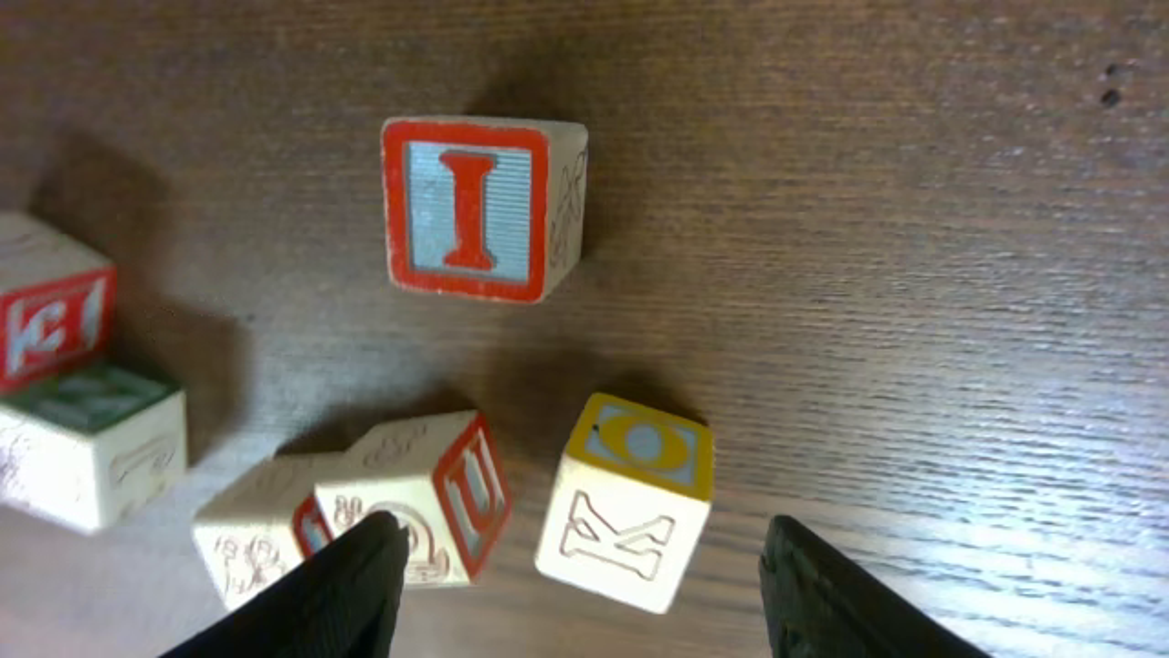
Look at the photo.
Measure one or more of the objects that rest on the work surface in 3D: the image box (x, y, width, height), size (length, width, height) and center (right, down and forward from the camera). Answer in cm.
1. wooden alphabet block: [384, 117, 204, 186]; [3.1, 3.0, 3.1]; [-1.6, -2.5, 11.5] cm
2. wooden alphabet block: [535, 393, 179, 221]; [3.0, 2.9, 3.2]; [1.0, 3.5, 13.0] cm

